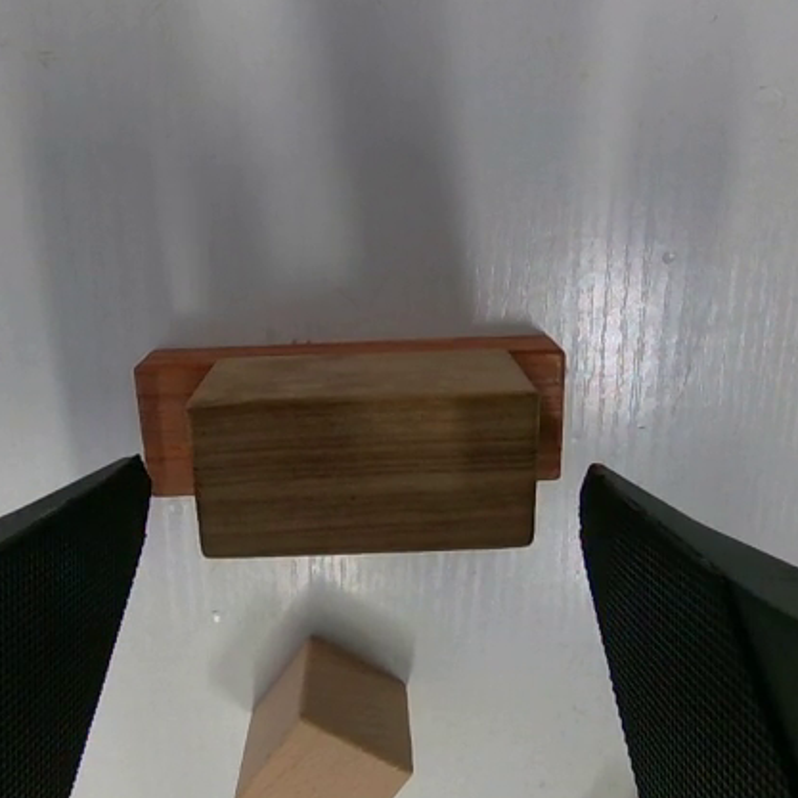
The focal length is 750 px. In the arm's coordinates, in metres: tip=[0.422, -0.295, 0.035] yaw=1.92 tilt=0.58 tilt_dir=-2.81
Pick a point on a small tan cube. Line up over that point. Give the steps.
Small tan cube: pixel (326, 751)
Where the gripper would land: (359, 476)
Gap right in the picture ≈ -0.007 m
Gap up in the picture ≈ -0.064 m
Picture right, in the arm's axes = (cos(yaw), sin(yaw)) = (cos(1.92), sin(1.92)) = (-0.342, 0.940)
Picture up, in the arm's axes = (-sin(yaw), cos(yaw)) = (-0.940, -0.342)
Move = gap right * picture right + gap up * picture up = -0.007 * (-0.342, 0.940) + (-0.064) * (-0.940, -0.342) = (0.063, 0.015) m
New position = tip + move = (0.422, -0.295) + (0.063, 0.015) = (0.485, -0.280) m
Length of the move = sqrt(0.063^2 + 0.015^2) = 0.065 m
Lined up already (within 0.02 m)? 0.065 >= 0.02, so no
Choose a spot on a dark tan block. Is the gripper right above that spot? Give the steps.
Dark tan block: pixel (351, 450)
Where the gripper would land: (359, 476)
Gap right in the picture ≈ -0.001 m
Gap up in the picture ≈ 0.013 m
Picture right, in the arm's axes = (cos(yaw), sin(yaw)) = (cos(1.92), sin(1.92)) = (-0.342, 0.940)
Picture up, in the arm's axes = (-sin(yaw), cos(yaw)) = (-0.940, -0.342)
Move = gap right * picture right + gap up * picture up = -0.001 * (-0.342, 0.940) + 0.013 * (-0.940, -0.342) = (-0.012, -0.005) m
New position = tip + move = (0.422, -0.295) + (-0.012, -0.005) = (0.410, -0.300) m
Length of the move = sqrt((-0.012)^2 + (-0.005)^2) = 0.013 m
Lined up (within 0.02 m)? 0.013 < 0.02, so yes
